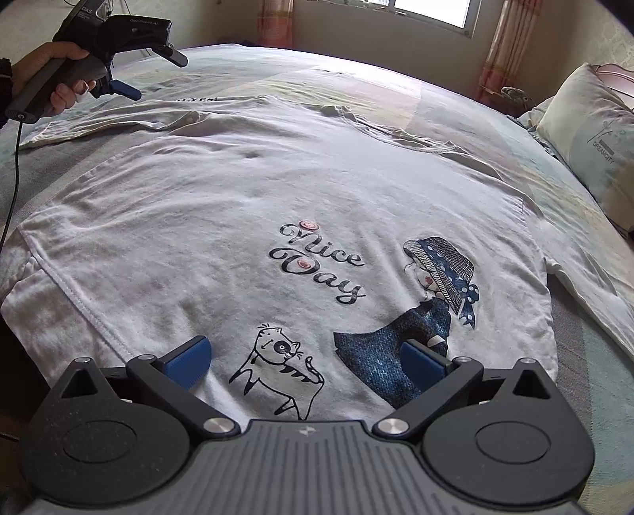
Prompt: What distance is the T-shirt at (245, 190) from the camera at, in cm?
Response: Roughly 24.7 centimeters

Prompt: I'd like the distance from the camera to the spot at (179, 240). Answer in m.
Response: Roughly 0.196 meters

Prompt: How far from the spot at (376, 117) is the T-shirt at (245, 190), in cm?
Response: Roughly 33.0 centimeters

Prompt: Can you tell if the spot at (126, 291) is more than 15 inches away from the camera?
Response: Nope

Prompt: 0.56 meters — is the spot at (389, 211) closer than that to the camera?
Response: Yep

